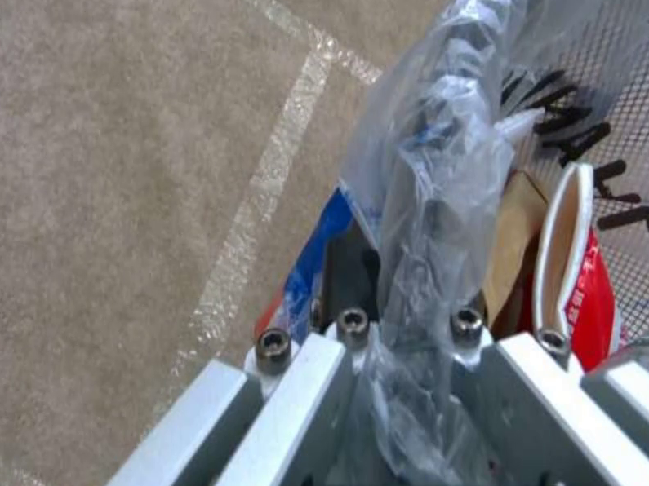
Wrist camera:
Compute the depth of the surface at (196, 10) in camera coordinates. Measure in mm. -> About 633 millimeters from the camera.
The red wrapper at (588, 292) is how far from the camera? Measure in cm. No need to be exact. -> 15 centimeters.
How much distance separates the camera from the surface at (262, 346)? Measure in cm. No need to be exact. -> Its depth is about 9 centimeters.
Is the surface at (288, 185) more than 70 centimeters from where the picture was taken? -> No.
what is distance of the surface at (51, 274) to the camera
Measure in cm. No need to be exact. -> Estimated at 42 centimeters.
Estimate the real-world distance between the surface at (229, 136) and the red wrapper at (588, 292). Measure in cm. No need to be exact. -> I get 49 centimeters.
